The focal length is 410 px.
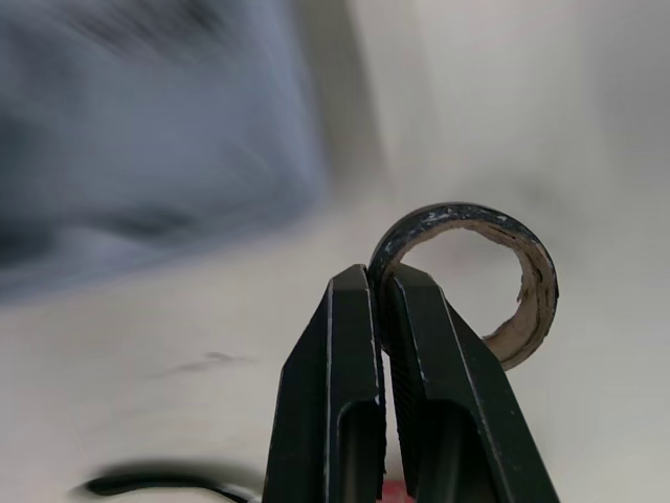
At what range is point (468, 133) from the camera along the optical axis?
0.11m

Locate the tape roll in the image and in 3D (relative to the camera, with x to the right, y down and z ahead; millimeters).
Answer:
(536, 287), at (42, 7, 86)

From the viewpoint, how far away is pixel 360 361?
6.3 centimetres

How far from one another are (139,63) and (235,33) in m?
0.03

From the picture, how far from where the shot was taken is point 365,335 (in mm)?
66

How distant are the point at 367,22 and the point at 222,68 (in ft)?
0.12

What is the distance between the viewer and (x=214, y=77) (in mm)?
102

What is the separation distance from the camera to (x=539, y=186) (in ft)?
0.35

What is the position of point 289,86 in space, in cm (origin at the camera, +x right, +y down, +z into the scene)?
(-1.2, -4.2, 10.2)

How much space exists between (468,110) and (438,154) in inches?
0.57

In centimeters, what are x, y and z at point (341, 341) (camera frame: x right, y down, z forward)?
(0.1, 1.4, 6.6)

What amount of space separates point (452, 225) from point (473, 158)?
2.8cm

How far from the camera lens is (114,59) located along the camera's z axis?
0.331 ft

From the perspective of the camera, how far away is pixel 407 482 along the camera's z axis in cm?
6.7

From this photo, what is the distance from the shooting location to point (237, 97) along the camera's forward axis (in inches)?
4.04
